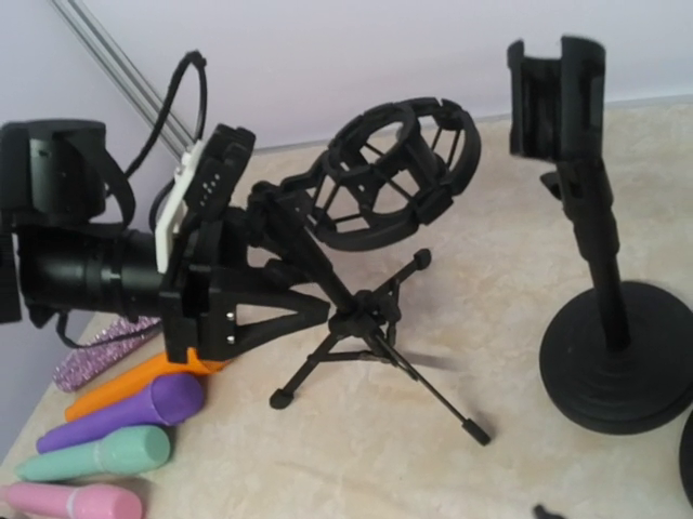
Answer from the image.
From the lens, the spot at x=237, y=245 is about 38.1 centimetres away.
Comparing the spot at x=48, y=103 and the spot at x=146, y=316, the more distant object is the spot at x=48, y=103.
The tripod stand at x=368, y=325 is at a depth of 38.9 centimetres.
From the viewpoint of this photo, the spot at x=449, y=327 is 43.8 centimetres away.
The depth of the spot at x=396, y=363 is 39.6 centimetres.
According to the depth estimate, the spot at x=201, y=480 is 45.2 centimetres from the camera.
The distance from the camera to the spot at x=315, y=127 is 74.8 centimetres.
